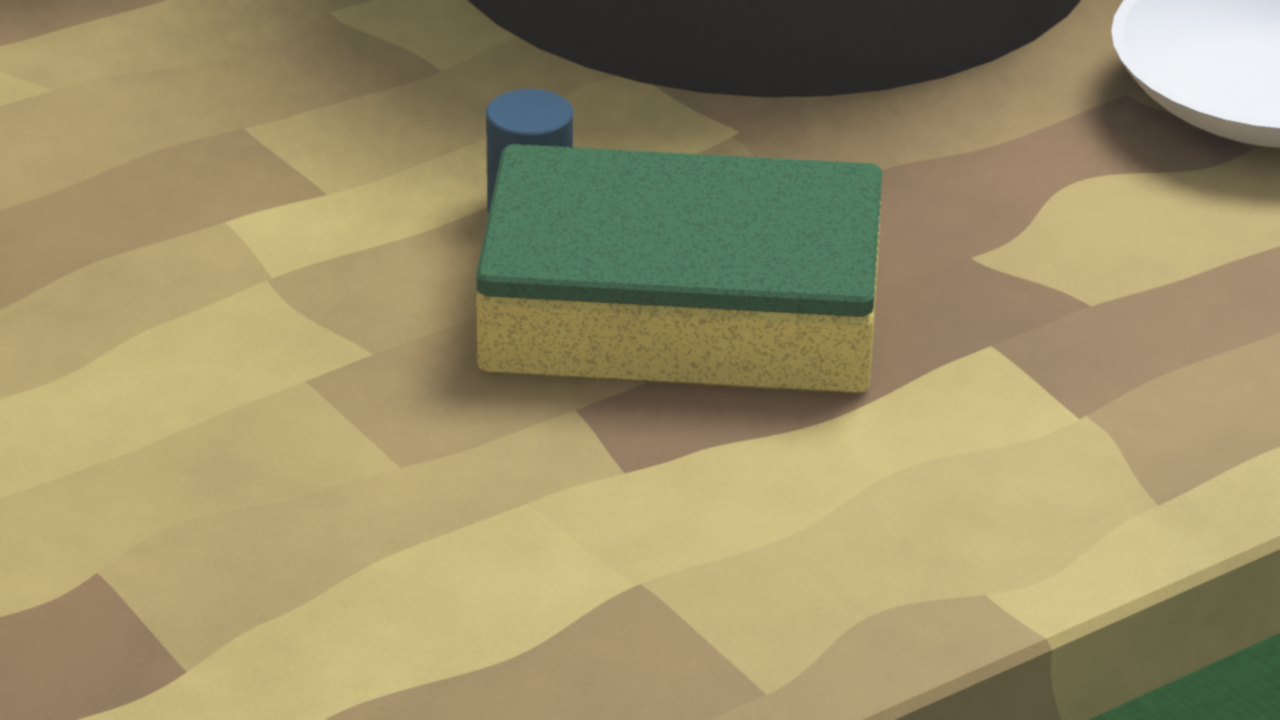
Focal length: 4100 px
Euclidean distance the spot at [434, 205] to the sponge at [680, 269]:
101 mm
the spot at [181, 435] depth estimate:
975 mm
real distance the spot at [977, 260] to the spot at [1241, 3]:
140 mm
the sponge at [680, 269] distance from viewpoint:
983 mm
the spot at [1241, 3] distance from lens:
1129 mm
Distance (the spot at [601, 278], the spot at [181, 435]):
107 mm
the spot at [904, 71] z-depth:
1108 mm
